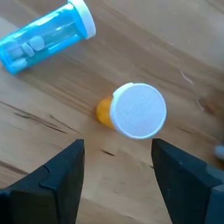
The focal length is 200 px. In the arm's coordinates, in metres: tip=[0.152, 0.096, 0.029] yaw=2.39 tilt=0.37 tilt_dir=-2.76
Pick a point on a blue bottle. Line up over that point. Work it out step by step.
Blue bottle: pixel (44, 36)
Where the gripper would land: (106, 134)
Offset right in the image ≈ -0.044 m
Offset up in the image ≈ 0.066 m
Image right, in the arm's axes = (cos(yaw), sin(yaw)) = (cos(2.39), sin(2.39)) = (-0.731, 0.683)
Image up, in the arm's axes = (-sin(yaw), cos(yaw)) = (-0.683, -0.731)
Move = offset right · image right + offset up · image up = -0.044 · (-0.731, 0.683) + 0.066 · (-0.683, -0.731) = (-0.013, -0.078) m
Target = tip + move = (0.152, 0.096) + (-0.013, -0.078) = (0.139, 0.018) m
Length of the move = √((-0.013)² + (-0.078)²) = 0.079 m
Lined up already (within 0.02 m)? 0.079 ≥ 0.02, so no
